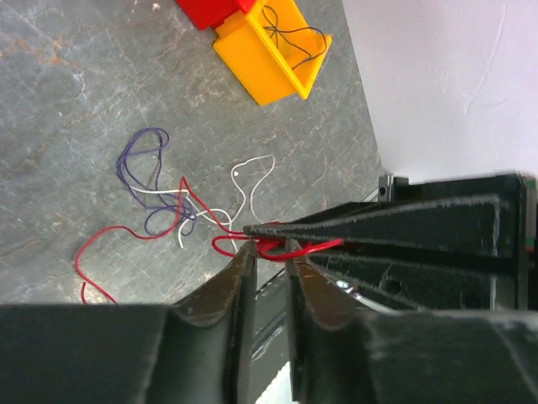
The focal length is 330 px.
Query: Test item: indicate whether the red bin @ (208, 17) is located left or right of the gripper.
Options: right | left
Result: left
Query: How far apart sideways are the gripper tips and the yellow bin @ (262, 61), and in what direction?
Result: Left by 1.0 centimetres
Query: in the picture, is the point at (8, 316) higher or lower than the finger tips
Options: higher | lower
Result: lower
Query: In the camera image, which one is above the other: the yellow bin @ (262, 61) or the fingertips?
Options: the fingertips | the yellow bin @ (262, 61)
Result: the yellow bin @ (262, 61)
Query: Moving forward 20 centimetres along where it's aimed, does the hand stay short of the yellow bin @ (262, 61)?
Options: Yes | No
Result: Yes
